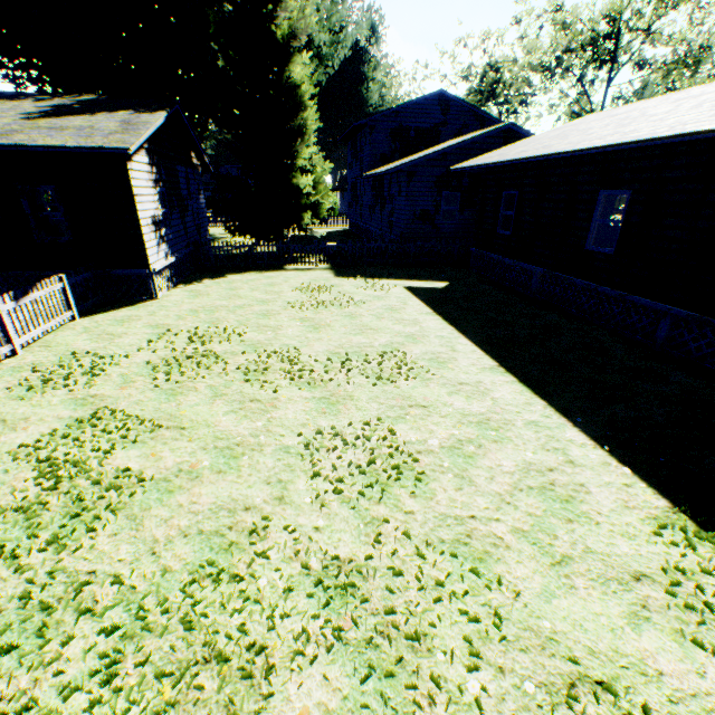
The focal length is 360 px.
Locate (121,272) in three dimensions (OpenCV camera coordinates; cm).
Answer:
(-776, -281, 1174)

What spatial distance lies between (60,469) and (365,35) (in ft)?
291

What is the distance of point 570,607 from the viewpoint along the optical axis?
128 inches

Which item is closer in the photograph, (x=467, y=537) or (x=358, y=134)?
(x=467, y=537)

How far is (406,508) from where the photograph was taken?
4.26m

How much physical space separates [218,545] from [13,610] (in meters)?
1.72

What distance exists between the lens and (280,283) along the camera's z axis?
14898 millimetres

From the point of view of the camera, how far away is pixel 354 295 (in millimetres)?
13203

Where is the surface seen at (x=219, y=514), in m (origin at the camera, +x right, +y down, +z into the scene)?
(-1.61, 1.83, 4.16)

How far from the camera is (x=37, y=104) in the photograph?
1222cm

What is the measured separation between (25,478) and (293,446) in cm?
344

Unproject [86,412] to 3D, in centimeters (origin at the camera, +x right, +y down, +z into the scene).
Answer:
(-458, 94, 605)

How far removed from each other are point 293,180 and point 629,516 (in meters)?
19.4

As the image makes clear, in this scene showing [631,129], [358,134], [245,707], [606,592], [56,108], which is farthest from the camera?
[358,134]

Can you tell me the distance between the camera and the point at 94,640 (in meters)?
2.98

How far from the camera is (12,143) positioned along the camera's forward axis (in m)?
9.05

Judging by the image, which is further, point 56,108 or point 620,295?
point 56,108

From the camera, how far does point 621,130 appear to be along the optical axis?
30.6ft

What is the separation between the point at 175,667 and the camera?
2816 mm

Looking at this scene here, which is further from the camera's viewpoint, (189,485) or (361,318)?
(361,318)

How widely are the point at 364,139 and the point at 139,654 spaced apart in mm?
31443

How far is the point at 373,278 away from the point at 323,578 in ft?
44.6

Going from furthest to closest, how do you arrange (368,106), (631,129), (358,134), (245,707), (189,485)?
1. (368,106)
2. (358,134)
3. (631,129)
4. (189,485)
5. (245,707)
